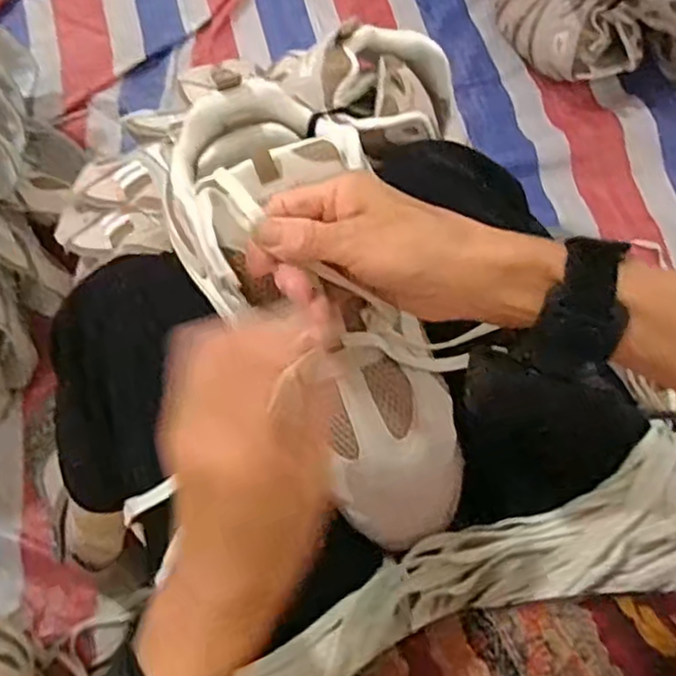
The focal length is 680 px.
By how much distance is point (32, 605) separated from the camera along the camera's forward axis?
0.742m

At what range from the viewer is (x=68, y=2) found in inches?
37.73

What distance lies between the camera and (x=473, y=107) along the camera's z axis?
0.880 m

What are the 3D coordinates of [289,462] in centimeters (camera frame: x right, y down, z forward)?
(-1.9, 4.5, 27.7)

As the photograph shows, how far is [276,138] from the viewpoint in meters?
0.404

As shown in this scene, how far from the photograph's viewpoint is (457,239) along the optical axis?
0.300 metres

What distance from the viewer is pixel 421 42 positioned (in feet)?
1.682

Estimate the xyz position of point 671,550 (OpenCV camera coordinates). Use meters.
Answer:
(0.180, 0.108, 0.389)

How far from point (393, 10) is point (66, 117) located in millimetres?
491

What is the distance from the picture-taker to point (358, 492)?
0.402 meters

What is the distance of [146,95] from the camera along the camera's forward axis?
0.906 meters

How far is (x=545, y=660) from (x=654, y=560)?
9.0 centimetres

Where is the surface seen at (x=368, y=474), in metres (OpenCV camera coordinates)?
(0.017, 0.069, 0.390)

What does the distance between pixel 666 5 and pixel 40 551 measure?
91.6cm

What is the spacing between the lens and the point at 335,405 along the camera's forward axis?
0.384m
